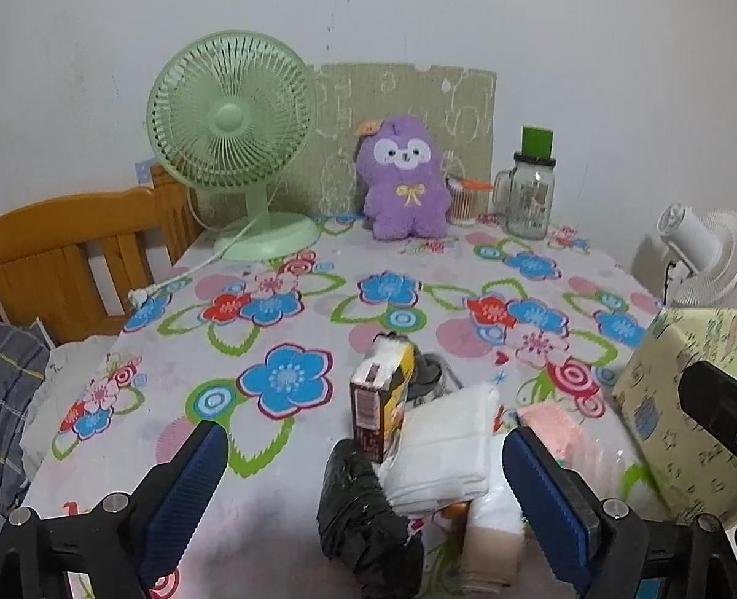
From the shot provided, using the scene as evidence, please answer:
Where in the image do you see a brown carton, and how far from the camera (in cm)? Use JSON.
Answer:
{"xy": [379, 402], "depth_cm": 21.3}

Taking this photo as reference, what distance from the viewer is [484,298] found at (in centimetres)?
43.3

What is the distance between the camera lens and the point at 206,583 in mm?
159

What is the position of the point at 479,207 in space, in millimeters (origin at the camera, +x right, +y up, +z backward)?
(200, 168, -650)

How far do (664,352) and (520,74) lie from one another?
603 mm

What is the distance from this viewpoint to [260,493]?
0.220 metres

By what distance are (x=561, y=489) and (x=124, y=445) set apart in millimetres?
307

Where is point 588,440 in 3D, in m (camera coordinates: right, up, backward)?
(0.167, -0.104, -0.236)

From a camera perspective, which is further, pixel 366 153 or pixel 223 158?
pixel 366 153

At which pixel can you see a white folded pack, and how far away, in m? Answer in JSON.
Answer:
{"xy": [448, 445], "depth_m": 0.202}

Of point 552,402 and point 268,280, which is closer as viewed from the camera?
point 552,402

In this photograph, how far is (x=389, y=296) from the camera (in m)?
0.437

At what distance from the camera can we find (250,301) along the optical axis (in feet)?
1.421

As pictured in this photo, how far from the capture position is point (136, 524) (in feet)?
0.186

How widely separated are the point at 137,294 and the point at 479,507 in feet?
1.513

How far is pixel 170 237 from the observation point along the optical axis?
64.5 cm

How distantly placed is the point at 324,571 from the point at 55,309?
91.0 cm

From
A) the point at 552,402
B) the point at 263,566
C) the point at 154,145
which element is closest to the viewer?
the point at 263,566

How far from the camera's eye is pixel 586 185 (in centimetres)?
69.8
